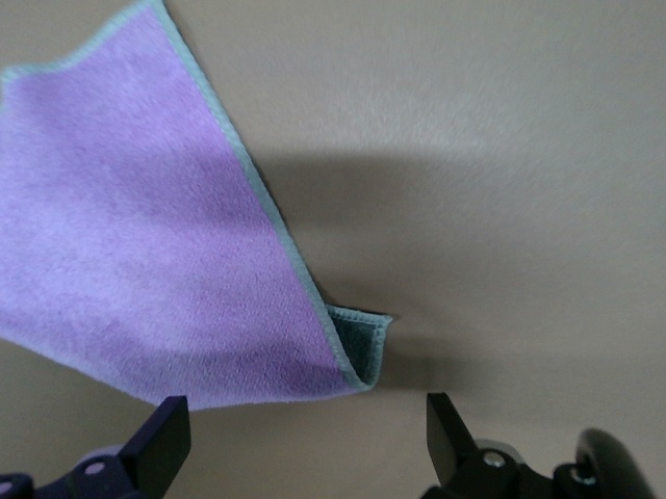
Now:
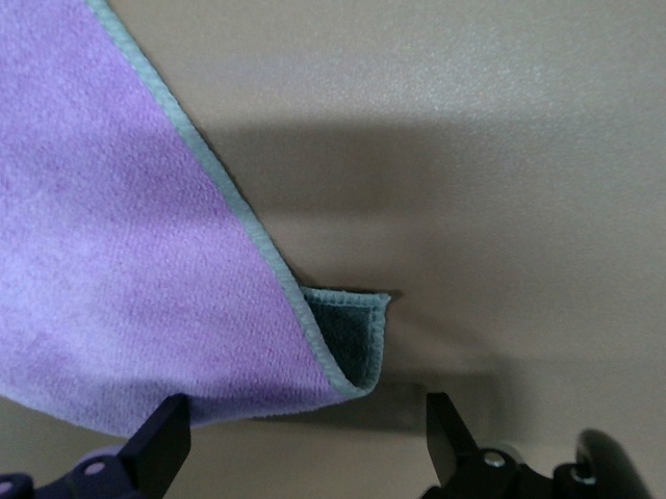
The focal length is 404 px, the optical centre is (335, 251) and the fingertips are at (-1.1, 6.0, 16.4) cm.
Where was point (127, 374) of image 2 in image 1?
[183, 360]
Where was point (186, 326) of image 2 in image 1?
[235, 327]
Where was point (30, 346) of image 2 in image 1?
[104, 330]
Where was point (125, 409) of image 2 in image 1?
[176, 387]
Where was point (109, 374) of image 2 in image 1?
[169, 358]
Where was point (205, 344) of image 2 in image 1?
[248, 342]
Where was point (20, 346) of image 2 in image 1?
[96, 329]
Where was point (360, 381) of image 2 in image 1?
[363, 379]
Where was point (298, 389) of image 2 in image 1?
[318, 381]
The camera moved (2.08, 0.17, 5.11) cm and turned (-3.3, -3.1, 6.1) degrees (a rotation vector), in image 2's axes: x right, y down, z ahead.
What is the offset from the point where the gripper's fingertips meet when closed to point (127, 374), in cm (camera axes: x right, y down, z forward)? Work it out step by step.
Same point in image 1: (183, 360)
Lens distortion: small
Corrected for the turn = (183, 360) rotated by (3.3, 3.1, -6.1) degrees = (220, 348)
Disparity in x = 220 - 127 = 93 px
Pixels from centre = 220 - 335 = -115 px
Depth = (focal length · move right - pixels from centre · move ahead) / disparity = (404 · 2.08 - (-115) · 5.11) / 93 = (840.32 - (-587.65)) / 93 = 1427.97 / 93 = 15.4 cm
Right of the camera = (x - centre x) · depth / focal length = (127 - 335) · 15.4 / 404 = -7.9 cm
Down from the camera = (y - centre y) · depth / focal length = (374 - 251) · 15.4 / 404 = 4.7 cm
Offset = (right, down, depth) - fingertips = (-7.9, 4.7, 15.4) - (-1.1, 6.0, 16.4) = (-6.8, -1.3, -1.0) cm
Is that point where the fingertips would close? no
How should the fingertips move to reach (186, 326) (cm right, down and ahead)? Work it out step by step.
Same point in image 1: (235, 327)
Lens distortion: small
Corrected for the turn = (235, 327) rotated by (3.3, 3.1, -6.1) degrees = (266, 311)
Disparity in x = 266 - 186 = 80 px
Pixels from centre = 266 - 335 = -69 px
Depth = (focal length · move right - pixels from centre · move ahead) / disparity = (404 · 2.08 - (-69) · 5.11) / 80 = (840.32 - (-352.59)) / 80 = 1192.91 / 80 = 14.9 cm
Right of the camera = (x - centre x) · depth / focal length = (186 - 335) · 14.9 / 404 = -5.5 cm
Down from the camera = (y - centre y) · depth / focal length = (326 - 251) · 14.9 / 404 = 2.8 cm
Offset = (right, down, depth) - fingertips = (-5.5, 2.8, 14.9) - (-1.1, 6.0, 16.4) = (-4.4, -3.2, -1.5) cm
Is that point where the fingertips would close? no
